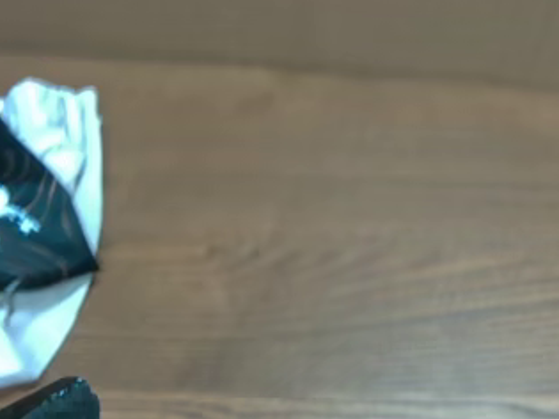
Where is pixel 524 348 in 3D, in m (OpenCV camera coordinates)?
(0.175, 0.100, 0.390)

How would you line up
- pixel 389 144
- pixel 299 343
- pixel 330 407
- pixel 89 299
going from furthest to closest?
pixel 389 144 → pixel 89 299 → pixel 299 343 → pixel 330 407

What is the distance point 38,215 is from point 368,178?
0.855 feet

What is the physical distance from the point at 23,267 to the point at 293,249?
0.184m

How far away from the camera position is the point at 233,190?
0.507 metres

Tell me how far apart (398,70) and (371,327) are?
0.327 meters

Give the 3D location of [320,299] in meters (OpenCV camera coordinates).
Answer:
(0.031, 0.066, 0.427)

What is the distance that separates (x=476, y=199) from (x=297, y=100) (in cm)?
21.3

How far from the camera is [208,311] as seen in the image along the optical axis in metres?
0.424

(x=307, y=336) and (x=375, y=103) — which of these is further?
(x=375, y=103)

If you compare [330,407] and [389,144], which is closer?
[330,407]

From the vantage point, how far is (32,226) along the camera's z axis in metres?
0.404

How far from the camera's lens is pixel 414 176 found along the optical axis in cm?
51.5

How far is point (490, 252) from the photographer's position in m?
0.451

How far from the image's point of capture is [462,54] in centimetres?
59.8

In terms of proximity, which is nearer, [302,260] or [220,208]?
[302,260]

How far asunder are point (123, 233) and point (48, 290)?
77 mm

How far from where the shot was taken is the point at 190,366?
395 millimetres

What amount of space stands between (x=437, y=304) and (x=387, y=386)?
78 millimetres

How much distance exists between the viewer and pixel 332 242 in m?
0.464

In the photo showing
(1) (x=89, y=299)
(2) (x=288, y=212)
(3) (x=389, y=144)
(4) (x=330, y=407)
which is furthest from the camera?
(3) (x=389, y=144)

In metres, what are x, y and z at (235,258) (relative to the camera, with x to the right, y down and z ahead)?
(-0.032, 0.038, 0.456)

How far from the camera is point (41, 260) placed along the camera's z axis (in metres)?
0.395
